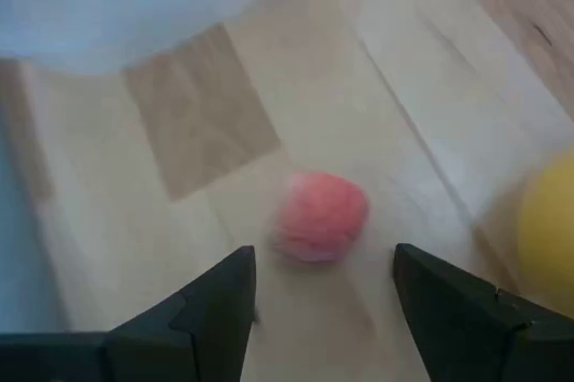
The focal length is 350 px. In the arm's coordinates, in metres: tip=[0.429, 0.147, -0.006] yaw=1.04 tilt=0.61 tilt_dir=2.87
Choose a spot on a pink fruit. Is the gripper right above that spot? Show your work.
Pink fruit: pixel (318, 217)
Spot straight below the gripper: (327, 257)
Error right in the image ≈ -0.001 m
Error up in the image ≈ 0.010 m
Image right, in the arm's axes = (cos(yaw), sin(yaw)) = (cos(1.04), sin(1.04)) = (0.506, 0.862)
Image up, in the arm's axes = (-sin(yaw), cos(yaw)) = (-0.862, 0.506)
Move = error right · image right + error up · image up = -0.001 · (0.506, 0.862) + 0.010 · (-0.862, 0.506) = (-0.009, 0.004) m
Target = tip + move = (0.429, 0.147) + (-0.009, 0.004) = (0.420, 0.151) m
Distance to move = √((-0.009)² + 0.004²) = 0.010 m
Lined up (within 0.02 m)? 0.010 < 0.02, so yes
